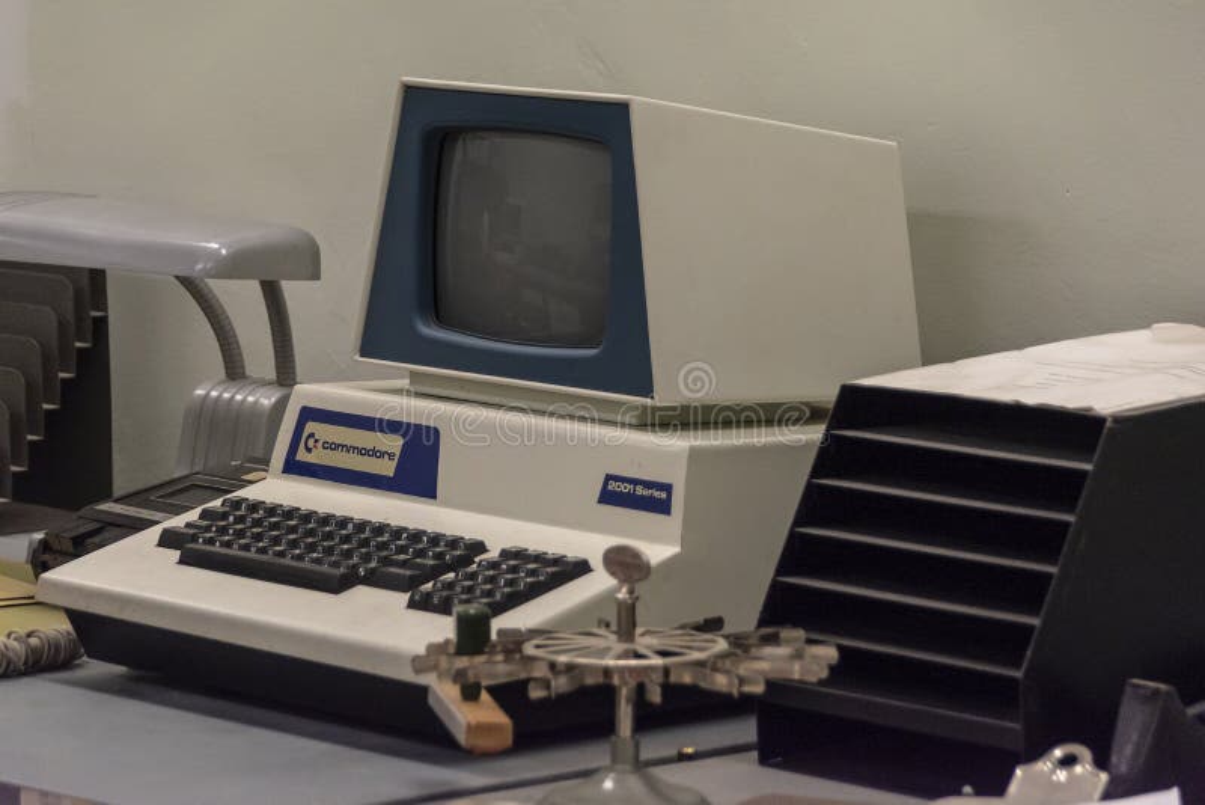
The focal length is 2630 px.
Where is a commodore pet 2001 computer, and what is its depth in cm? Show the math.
Pixel: (533, 394)
Endpoints: (136, 665), (895, 146)
Apparent size = sqrt((895 - 136)**2 + (665 - 146)**2) = 919 px
Real size ~ 59.0 cm
Distance from the camera = focal length * real size / apparent size = 2630 * 59.0 / 919 = 168.8 cm
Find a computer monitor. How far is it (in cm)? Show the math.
Pixel: (634, 250)
Endpoints: (377, 232), (910, 273)
Apparent size = sqrt((910 - 377)**2 + (273 - 232)**2) = 535 px
Real size ~ 34.9 cm
Distance from the camera = focal length * real size / apparent size = 2630 * 34.9 / 535 = 171.6 cm
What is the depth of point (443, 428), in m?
1.73
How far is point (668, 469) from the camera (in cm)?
162.8
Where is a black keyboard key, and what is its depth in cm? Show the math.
Pixel: (267, 569)
Endpoints: (179, 552), (354, 582)
Apparent size = sqrt((354 - 179)**2 + (582 - 552)**2) = 178 px
Real size ~ 11.0 cm
Distance from the camera = focal length * real size / apparent size = 2630 * 11.0 / 178 = 162.5 cm
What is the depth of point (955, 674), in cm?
152.0
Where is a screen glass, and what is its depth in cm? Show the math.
Pixel: (523, 237)
Endpoints: (511, 131), (536, 344)
Apparent size = sqrt((536 - 511)**2 + (344 - 131)**2) = 214 px
Real size ~ 14.2 cm
Distance from the camera = focal length * real size / apparent size = 2630 * 14.2 / 214 = 174.5 cm
